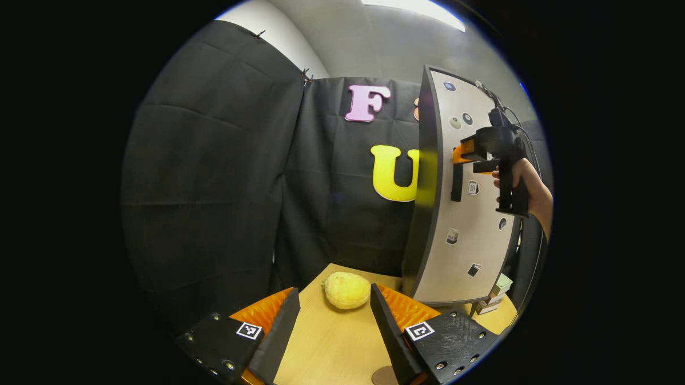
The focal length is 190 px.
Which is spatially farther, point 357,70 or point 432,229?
point 357,70

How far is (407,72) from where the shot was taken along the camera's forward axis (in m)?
1.692

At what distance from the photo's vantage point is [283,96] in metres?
1.010

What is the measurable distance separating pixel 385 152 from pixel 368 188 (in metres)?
0.237

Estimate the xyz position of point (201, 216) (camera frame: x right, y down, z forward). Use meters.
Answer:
(-0.631, 0.116, 0.632)

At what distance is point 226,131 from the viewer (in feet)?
2.325

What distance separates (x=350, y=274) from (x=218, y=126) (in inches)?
36.52

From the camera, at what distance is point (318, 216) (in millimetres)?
1028

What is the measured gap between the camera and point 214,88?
0.562 m

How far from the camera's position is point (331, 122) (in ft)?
3.424

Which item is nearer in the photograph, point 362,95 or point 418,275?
point 418,275

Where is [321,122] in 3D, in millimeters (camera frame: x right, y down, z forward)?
(-128, -506, 1075)

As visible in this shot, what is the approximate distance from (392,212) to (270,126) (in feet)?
2.923

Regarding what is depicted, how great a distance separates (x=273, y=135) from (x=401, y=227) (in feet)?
3.081

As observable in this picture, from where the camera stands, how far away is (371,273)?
842 mm

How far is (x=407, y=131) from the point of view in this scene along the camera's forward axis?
3.063ft

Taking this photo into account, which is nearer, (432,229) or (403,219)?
(432,229)

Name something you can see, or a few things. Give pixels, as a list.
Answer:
- handle [513,192]
- round brown coaster [385,376]
- wooden table [335,346]
